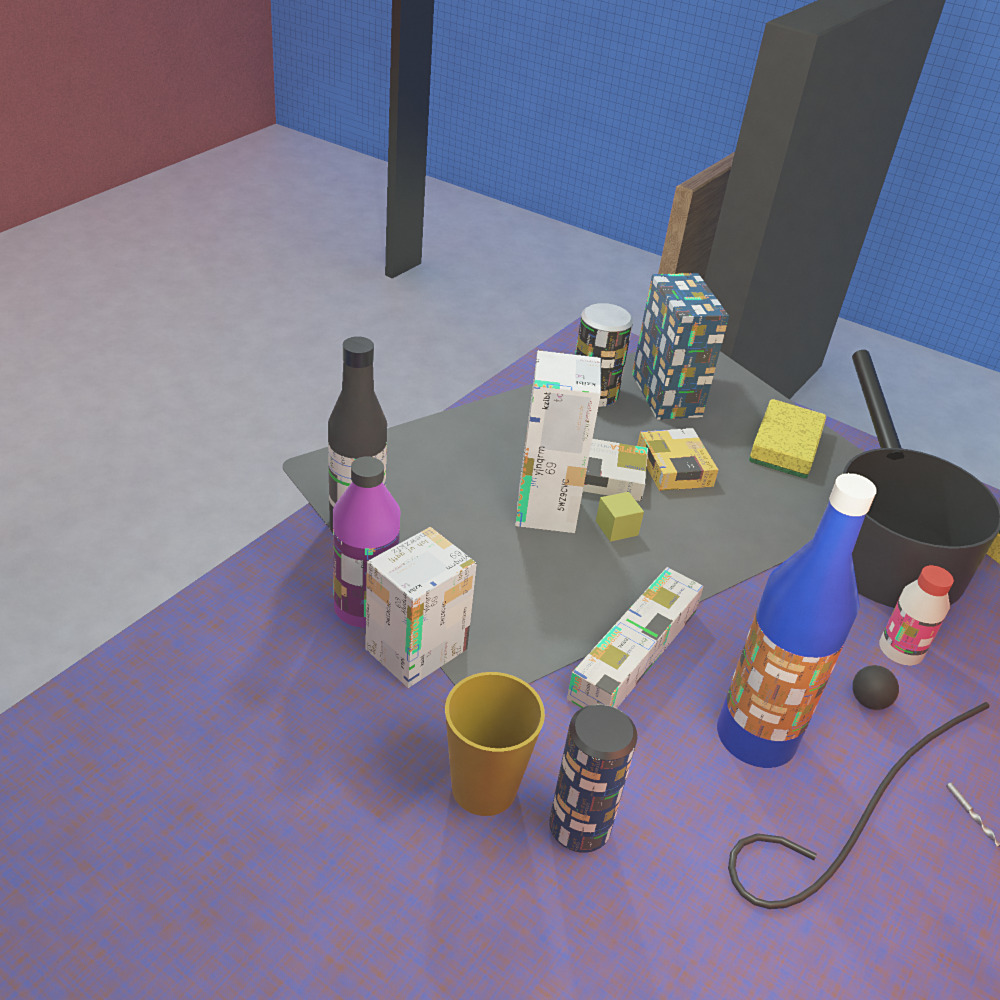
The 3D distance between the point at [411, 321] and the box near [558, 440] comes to 228.4 cm.
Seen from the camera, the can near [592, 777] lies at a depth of 80.3 cm.
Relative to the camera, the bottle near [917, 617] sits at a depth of 103.4 cm.
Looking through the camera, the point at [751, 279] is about 231.7 cm away.
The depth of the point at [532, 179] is 393.8 cm.
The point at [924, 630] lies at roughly 104.0 cm from the camera.
